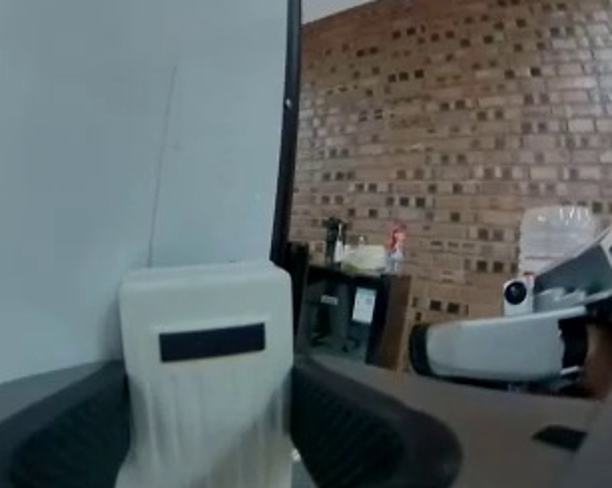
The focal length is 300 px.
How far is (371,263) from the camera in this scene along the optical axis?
4.552ft

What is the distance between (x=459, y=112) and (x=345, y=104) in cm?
60.7

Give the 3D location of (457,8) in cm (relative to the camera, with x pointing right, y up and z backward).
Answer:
(88.0, 116.2, -129.9)

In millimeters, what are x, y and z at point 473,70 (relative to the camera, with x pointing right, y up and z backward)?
(856, 784, -1302)

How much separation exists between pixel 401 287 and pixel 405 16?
1.431 m

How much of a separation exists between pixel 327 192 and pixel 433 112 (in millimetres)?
681

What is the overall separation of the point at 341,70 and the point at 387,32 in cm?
34.3

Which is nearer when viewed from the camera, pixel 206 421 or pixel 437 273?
pixel 206 421

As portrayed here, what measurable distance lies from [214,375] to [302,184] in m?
1.735

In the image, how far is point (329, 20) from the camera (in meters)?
1.671

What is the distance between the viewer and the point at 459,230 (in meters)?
1.371

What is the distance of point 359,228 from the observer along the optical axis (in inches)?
63.01

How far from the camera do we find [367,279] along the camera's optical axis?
3.604 ft

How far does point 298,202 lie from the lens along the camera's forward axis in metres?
1.788

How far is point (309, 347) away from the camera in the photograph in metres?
1.193

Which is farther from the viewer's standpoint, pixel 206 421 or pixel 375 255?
pixel 375 255

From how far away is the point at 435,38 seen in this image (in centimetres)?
137.3

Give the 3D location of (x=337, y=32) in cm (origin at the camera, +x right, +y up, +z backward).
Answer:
(26.9, 129.1, -164.9)

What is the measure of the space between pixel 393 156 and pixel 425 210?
1.018ft

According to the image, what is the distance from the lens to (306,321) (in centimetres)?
120.4
